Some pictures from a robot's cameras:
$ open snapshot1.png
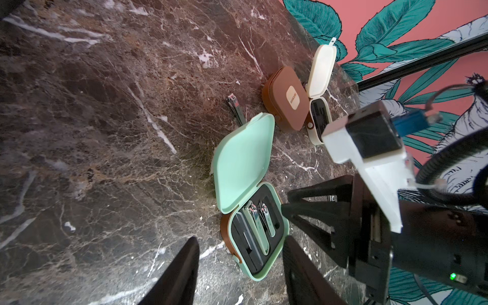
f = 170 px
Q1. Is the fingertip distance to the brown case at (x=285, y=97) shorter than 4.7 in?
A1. No

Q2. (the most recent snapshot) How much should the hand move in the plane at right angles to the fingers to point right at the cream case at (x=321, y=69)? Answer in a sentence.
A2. The sideways and vertical offset from the gripper's axis to the cream case at (x=321, y=69) is 7.3 in right and 2.5 in up.

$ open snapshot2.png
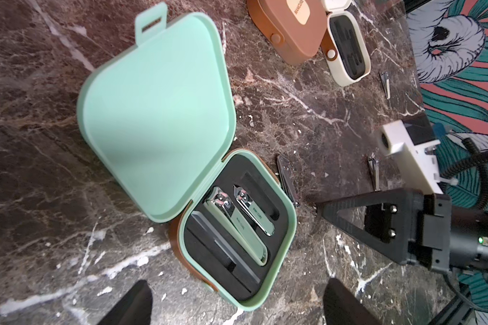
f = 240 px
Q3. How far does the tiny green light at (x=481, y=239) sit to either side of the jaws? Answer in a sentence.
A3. The off-center distance of the tiny green light at (x=481, y=239) from the gripper centerline is 9.0 in right.

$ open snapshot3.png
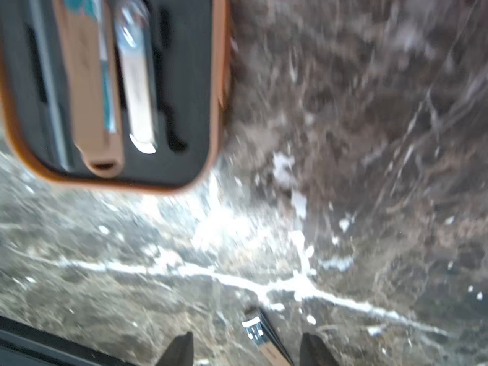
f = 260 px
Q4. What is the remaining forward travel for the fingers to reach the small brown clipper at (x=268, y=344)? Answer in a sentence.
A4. Counting only the direction the gripper points, the small brown clipper at (x=268, y=344) is ahead of the jaw tips by 2.2 in.

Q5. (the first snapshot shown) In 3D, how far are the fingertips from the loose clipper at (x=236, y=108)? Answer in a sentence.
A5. The gap between the jaw tips and the loose clipper at (x=236, y=108) is about 8.2 in.

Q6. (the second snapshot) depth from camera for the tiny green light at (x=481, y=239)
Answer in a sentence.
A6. The tiny green light at (x=481, y=239) appears at a camera distance of 8.7 in.

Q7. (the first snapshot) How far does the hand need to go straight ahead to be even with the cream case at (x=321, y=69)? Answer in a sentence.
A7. Moving straight along its axis, the tool tip reaches the level of the cream case at (x=321, y=69) after 14.2 in.

